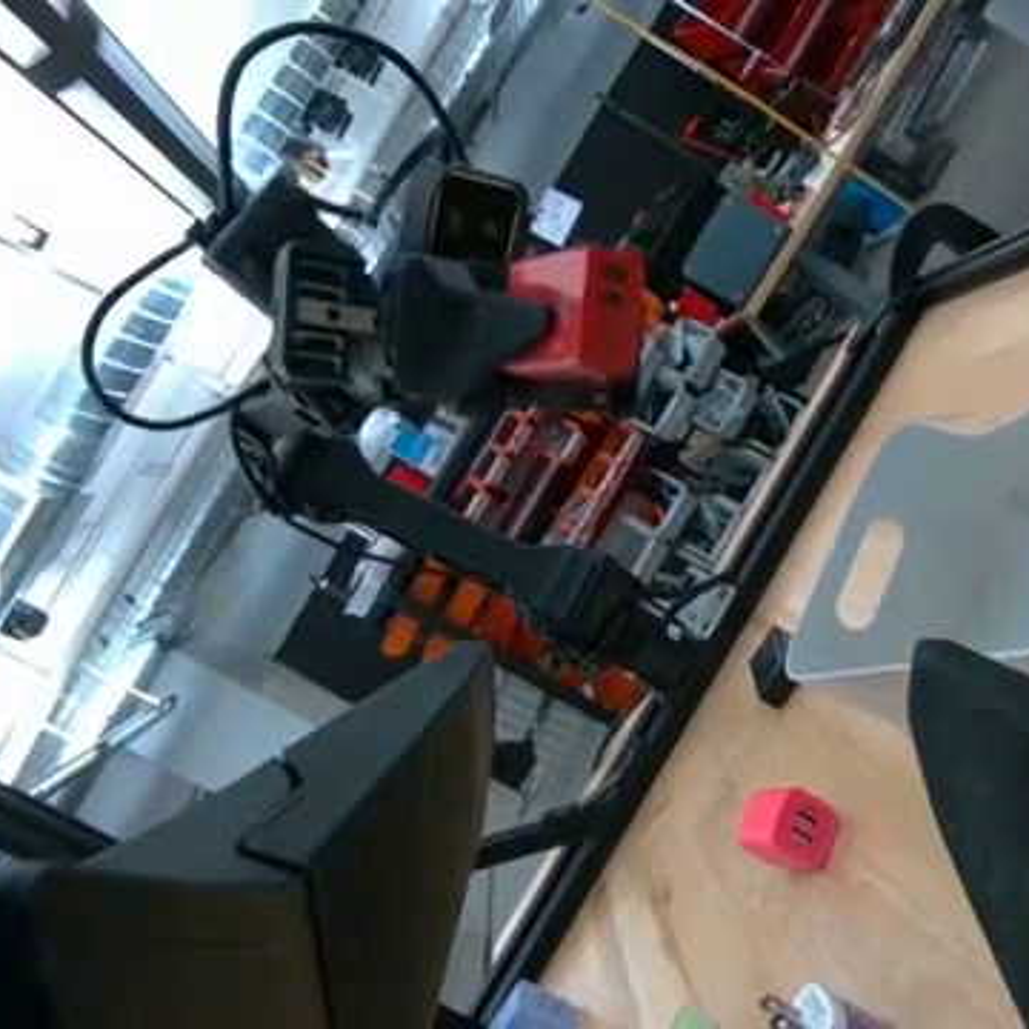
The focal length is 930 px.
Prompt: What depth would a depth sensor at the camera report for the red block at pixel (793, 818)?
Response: About 456 mm

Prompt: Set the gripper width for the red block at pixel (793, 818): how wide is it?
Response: About 45 mm

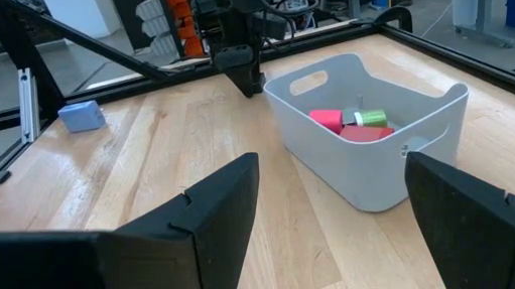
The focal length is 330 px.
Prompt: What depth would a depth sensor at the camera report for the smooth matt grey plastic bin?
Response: About 259 mm

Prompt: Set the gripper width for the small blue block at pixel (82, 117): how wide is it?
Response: About 66 mm

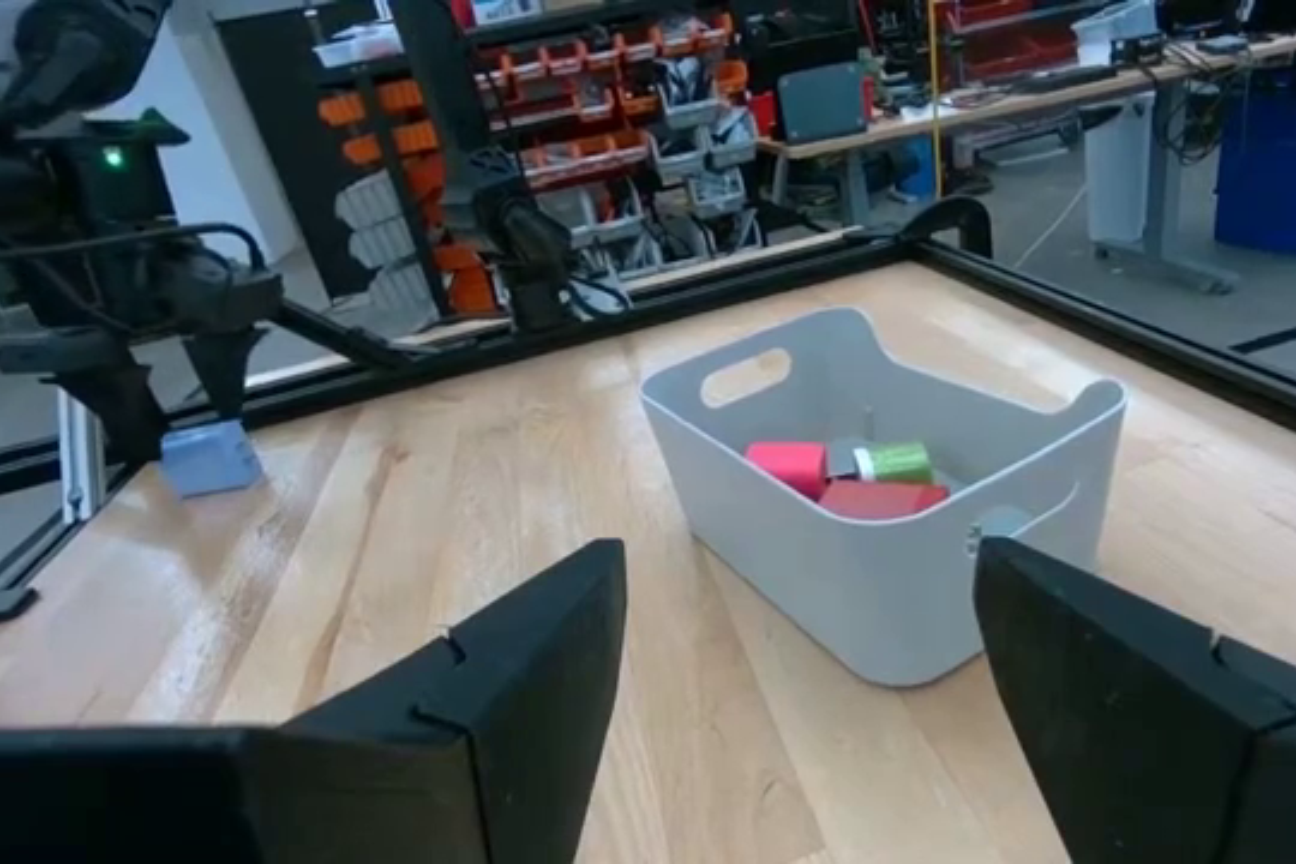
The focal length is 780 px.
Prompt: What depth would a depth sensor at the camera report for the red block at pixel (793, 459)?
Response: About 390 mm

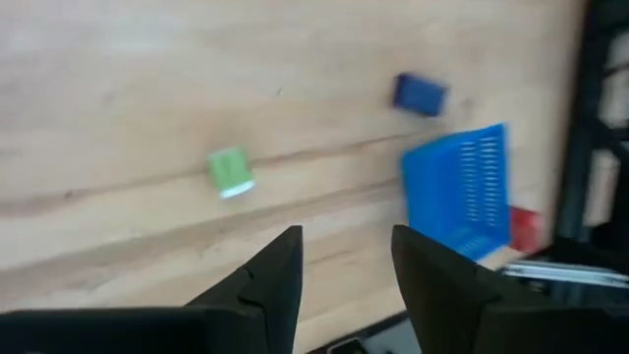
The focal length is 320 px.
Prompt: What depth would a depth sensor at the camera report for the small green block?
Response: About 260 mm

